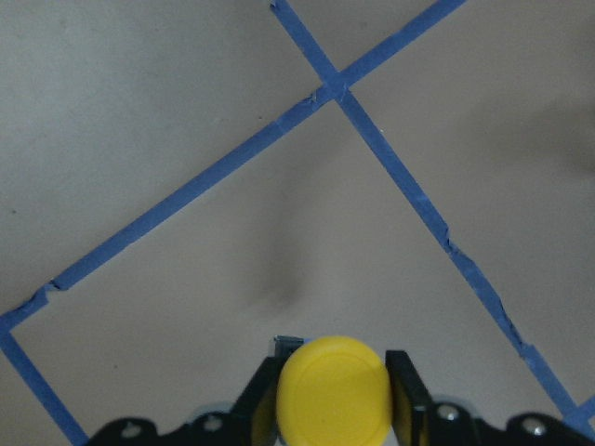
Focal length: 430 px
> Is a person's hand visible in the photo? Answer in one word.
No
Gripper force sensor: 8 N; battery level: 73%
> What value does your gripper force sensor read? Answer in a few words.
It reads 8 N.
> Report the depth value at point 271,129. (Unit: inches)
About 9.7 in
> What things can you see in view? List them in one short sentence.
I can see a round yellow object, dark gripper parts with bolts, and blue tape lines on a grey surface.
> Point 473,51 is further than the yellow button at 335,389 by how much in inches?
About 4.1 in
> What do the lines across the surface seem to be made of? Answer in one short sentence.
They seem to be made of strips of adhesive tape.
